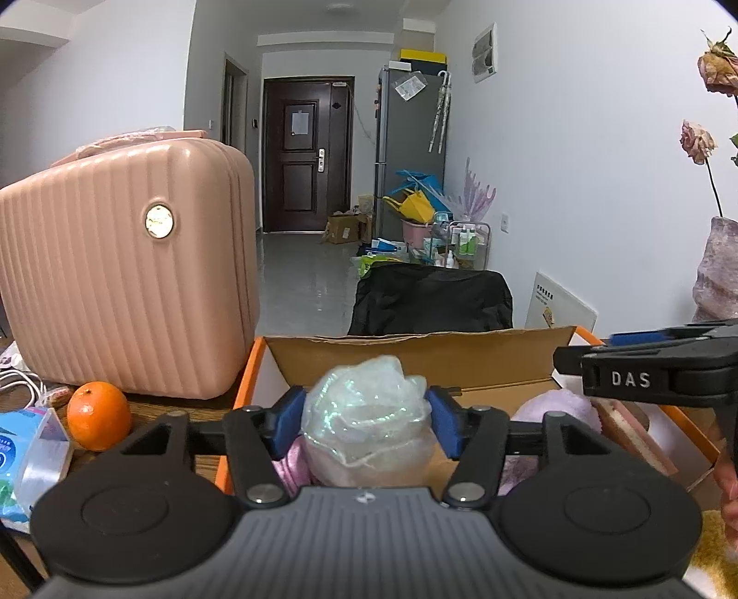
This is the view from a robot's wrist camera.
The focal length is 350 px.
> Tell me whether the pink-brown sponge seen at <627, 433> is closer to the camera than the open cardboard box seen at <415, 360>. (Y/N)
Y
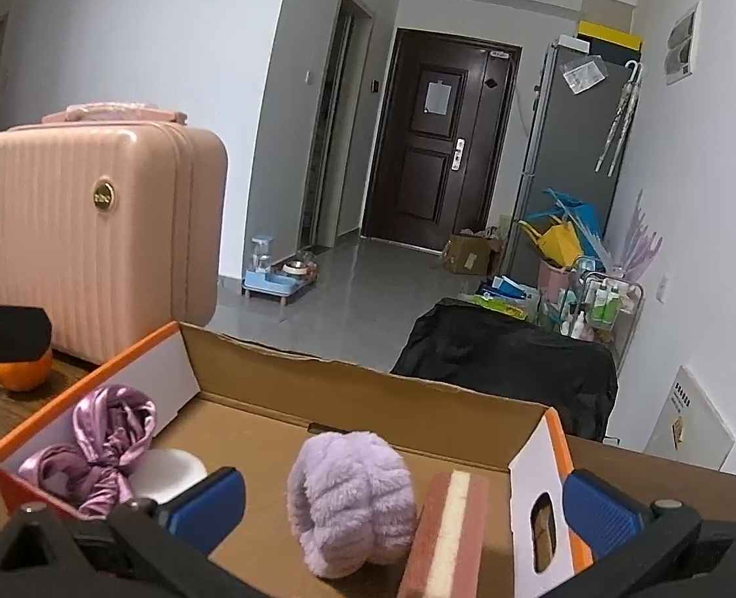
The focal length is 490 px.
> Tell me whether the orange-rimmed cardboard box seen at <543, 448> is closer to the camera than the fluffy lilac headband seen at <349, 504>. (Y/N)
N
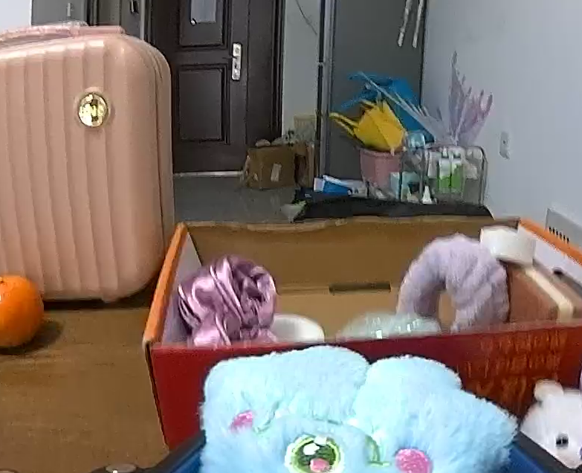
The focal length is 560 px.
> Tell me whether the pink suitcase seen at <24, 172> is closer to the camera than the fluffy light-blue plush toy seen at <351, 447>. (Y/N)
N
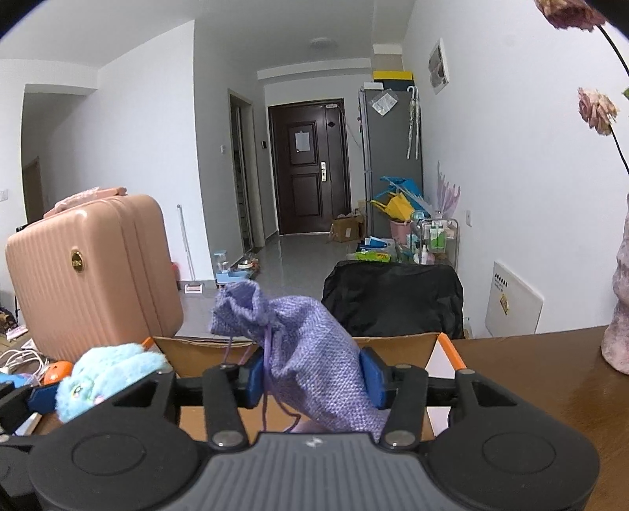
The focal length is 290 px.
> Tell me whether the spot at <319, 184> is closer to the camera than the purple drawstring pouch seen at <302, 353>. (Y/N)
N
